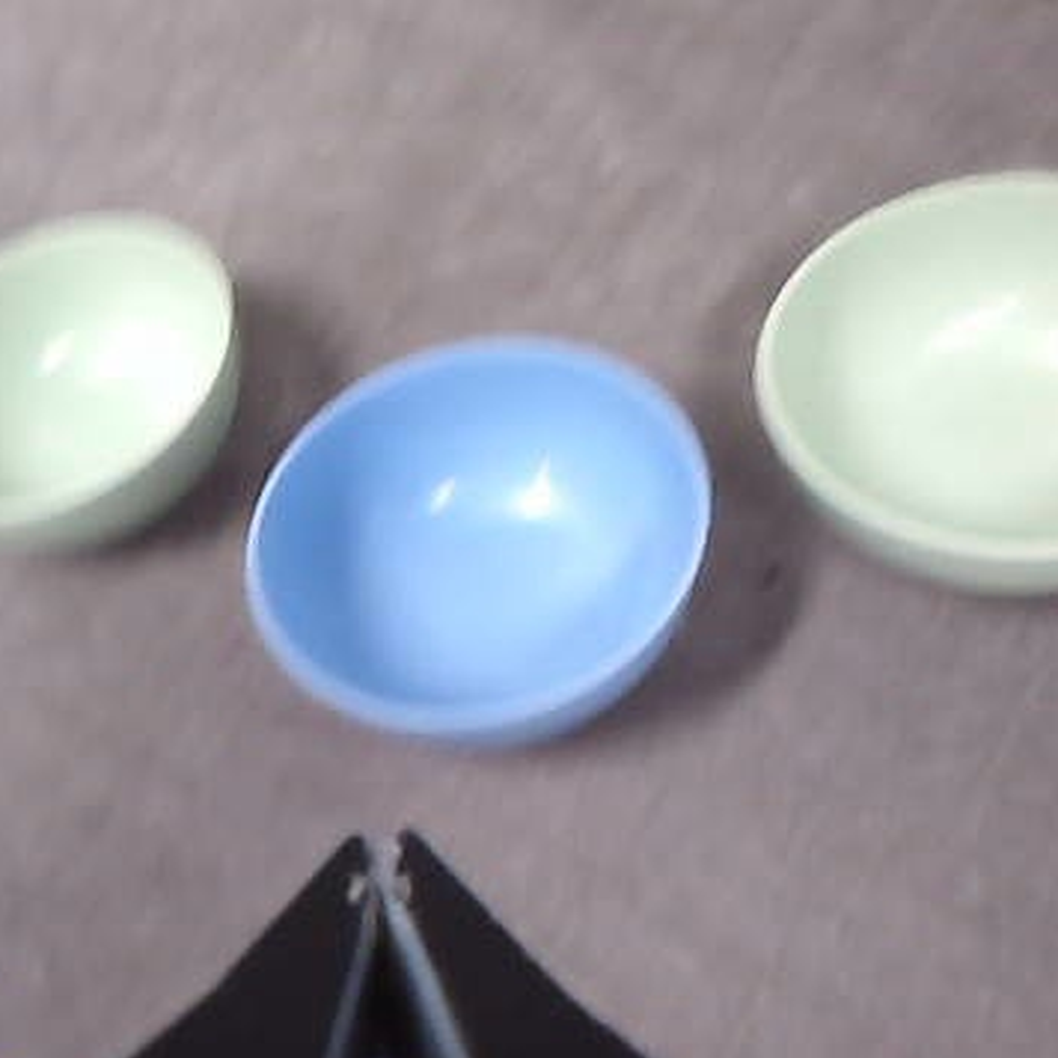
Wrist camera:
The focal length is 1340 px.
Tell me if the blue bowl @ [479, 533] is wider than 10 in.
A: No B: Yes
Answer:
A
